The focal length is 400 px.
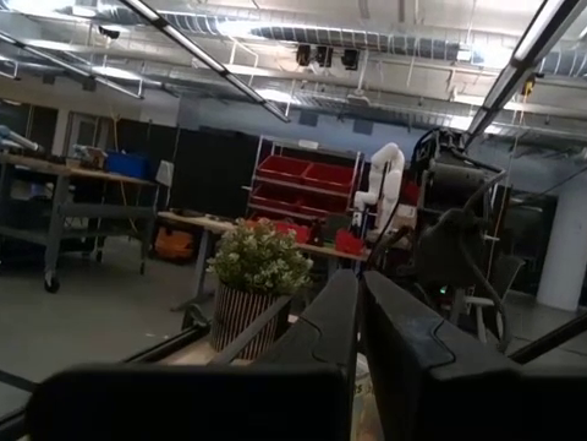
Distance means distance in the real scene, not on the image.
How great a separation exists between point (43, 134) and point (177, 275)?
8.177 ft

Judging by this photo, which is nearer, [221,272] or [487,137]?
[221,272]

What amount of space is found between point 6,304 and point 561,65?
14.146ft

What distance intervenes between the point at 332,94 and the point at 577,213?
115.50 inches

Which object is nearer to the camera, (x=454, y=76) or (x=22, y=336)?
(x=22, y=336)

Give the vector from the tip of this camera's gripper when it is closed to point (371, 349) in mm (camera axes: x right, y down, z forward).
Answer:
(-2, 11, -15)

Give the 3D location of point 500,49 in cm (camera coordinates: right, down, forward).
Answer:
(165.8, -136.8, 302.4)

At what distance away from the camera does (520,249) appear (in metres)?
3.923

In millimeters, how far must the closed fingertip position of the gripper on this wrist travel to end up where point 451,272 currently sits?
321

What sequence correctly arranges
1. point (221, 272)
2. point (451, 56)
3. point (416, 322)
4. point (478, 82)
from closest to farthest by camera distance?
point (416, 322) < point (221, 272) < point (451, 56) < point (478, 82)

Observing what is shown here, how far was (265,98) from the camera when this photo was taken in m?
4.875

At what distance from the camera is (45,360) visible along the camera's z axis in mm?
2251

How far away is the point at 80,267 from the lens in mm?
4087

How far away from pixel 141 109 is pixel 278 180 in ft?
7.685

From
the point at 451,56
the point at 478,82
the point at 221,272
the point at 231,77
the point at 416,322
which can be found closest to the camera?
the point at 416,322

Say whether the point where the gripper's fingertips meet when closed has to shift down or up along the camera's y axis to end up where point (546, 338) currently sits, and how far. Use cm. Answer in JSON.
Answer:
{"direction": "down", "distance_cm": 18.3}

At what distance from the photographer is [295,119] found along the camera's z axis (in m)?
4.872

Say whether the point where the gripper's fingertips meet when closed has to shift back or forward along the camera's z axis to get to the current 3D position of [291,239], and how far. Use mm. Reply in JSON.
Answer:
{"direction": "forward", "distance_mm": 607}

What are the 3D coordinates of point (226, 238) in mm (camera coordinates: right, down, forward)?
(-119, 32, 732)

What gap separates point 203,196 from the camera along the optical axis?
3.985m

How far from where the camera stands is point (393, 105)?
14.371 feet

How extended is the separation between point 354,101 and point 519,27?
1.868 m

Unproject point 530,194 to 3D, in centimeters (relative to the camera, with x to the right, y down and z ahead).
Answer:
(250.2, -27.9, 396.7)

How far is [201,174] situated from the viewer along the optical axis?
13.163 feet

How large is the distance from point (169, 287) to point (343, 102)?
2740mm

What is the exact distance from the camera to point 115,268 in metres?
4.227

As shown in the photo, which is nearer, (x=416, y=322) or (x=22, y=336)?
(x=416, y=322)
